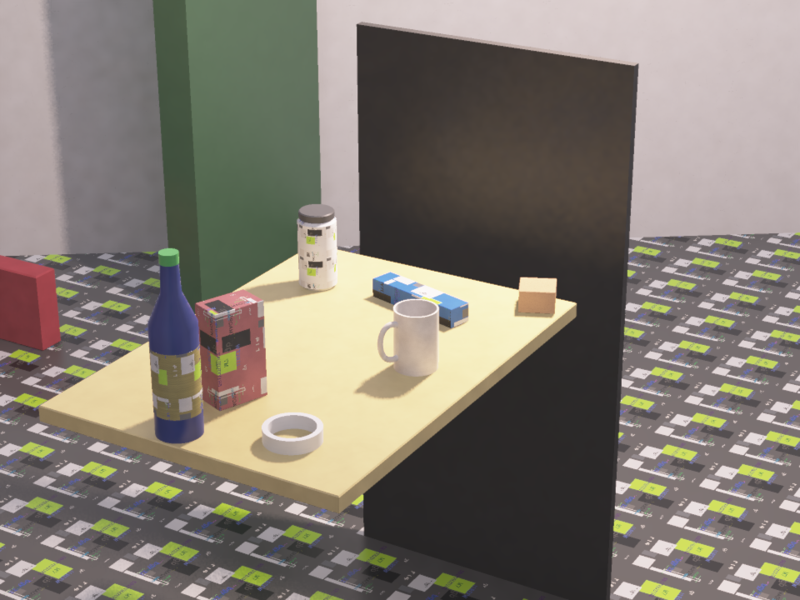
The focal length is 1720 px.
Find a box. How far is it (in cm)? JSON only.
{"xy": [232, 349], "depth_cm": 270.1}
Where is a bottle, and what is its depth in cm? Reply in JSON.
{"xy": [175, 359], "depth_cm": 257.2}
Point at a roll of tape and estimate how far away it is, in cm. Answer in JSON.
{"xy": [292, 443], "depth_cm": 258.7}
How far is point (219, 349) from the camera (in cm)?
268.6
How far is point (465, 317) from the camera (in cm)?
303.0
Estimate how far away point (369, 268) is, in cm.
326.1
